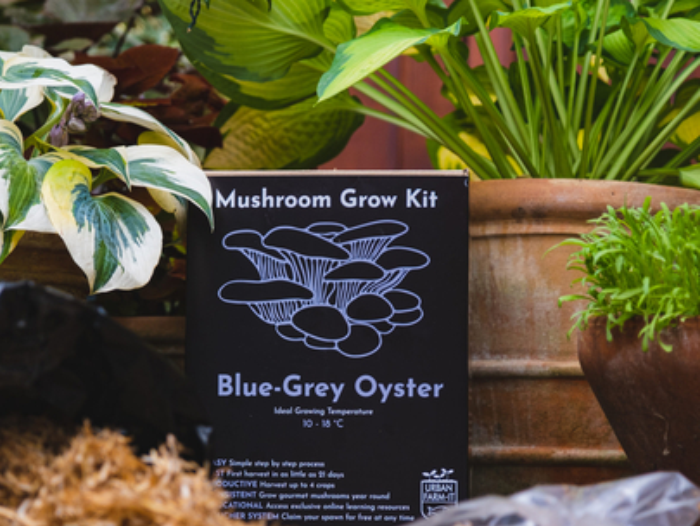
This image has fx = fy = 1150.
Euclidean distance the mushroom grow kit box at (x=332, y=345) to the variegated hosta leaf at (x=40, y=73) ... 25.2 centimeters
real distance the green leaf at (x=286, y=135) to pixel (x=70, y=428) ... 41.7 centimeters
additional distance the green leaf at (x=286, y=135) beyond the mushroom grow kit box at (x=332, y=345) ... 18.0 centimeters
the variegated hosta leaf at (x=40, y=73) depth value ... 72.1 centimeters
3D dist pixel (x=280, y=45) to pixel (x=26, y=464) ... 40.4 centimeters
depth at pixel (x=70, y=428) ... 56.0 centimeters
nearer the camera, pixel (x=26, y=464) or pixel (x=280, y=45) ... pixel (x=26, y=464)
